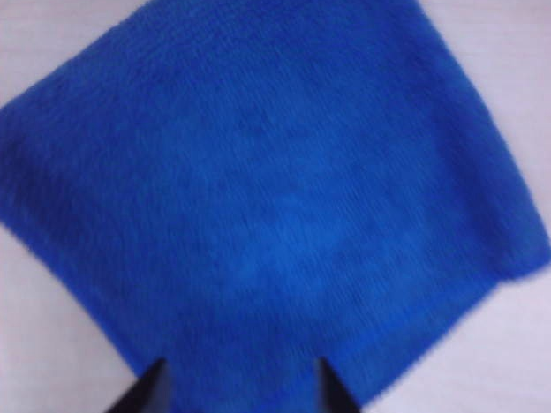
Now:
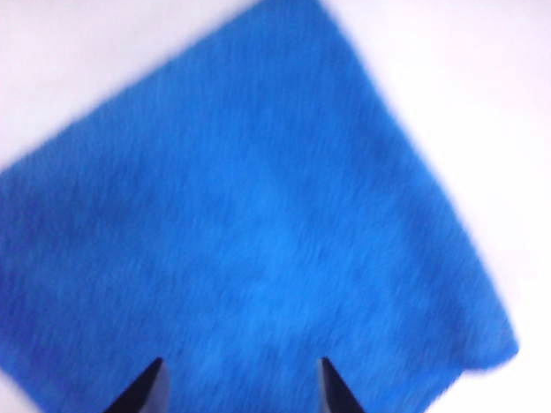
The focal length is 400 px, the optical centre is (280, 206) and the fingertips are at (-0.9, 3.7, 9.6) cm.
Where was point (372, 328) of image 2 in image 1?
[403, 243]
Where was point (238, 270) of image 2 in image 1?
[270, 185]
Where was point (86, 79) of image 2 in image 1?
out of view
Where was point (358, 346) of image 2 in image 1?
[390, 260]
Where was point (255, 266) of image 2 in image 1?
[286, 181]
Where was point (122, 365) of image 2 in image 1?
[163, 272]
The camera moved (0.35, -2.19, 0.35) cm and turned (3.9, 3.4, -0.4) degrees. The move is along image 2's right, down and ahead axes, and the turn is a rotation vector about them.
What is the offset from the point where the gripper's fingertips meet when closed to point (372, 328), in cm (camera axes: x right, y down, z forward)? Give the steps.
Match in image 1: (403, 243)
Lens distortion: small
Without the rotation = (403, 243) rotated by (-3.9, -3.4, 0.4) degrees = (378, 271)
Disparity in y = 271 - 328 = -57 px
Pixels from centre = 271 - 206 = 65 px
Depth = (focal length · move down - pixels from centre · move ahead) / disparity = (400 · (-2.19) - 65 · 0.35) / (-57) = (-876 - 22.75) / (-57) = -898.75 / (-57) = 15.8 cm
Right of the camera = (x - centre x) · depth / focal length = (372 - 280) · 15.8 / 400 = 3.6 cm
Down from the camera = (y - centre y) · depth / focal length = (328 - 206) · 15.8 / 400 = 4.8 cm
Offset = (right, down, depth) - fingertips = (3.6, 4.8, 15.8) - (-0.9, 3.7, 9.6) = (4.5, 1.1, 6.2) cm
Between the fingers? no
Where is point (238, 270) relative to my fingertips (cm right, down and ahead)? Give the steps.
Match in image 1: (270, 185)
Lens distortion: small
Without the rotation = (270, 185) rotated by (-3.9, -3.4, 0.4) degrees = (246, 212)
Disparity in y = 212 - 270 = -58 px
Pixels from centre = 212 - 206 = 6 px
Depth = (focal length · move down - pixels from centre · move ahead) / disparity = (400 · (-2.19) - 6 · 0.35) / (-58) = (-876 - 2.1) / (-58) = -878.1 / (-58) = 15.1 cm
Right of the camera = (x - centre x) · depth / focal length = (238 - 280) · 15.1 / 400 = -1.6 cm
Down from the camera = (y - centre y) · depth / focal length = (270 - 206) · 15.1 / 400 = 2.4 cm
Offset = (right, down, depth) - fingertips = (-1.6, 2.4, 15.1) - (-0.9, 3.7, 9.6) = (-0.7, -1.3, 5.5) cm
Between the fingers? no
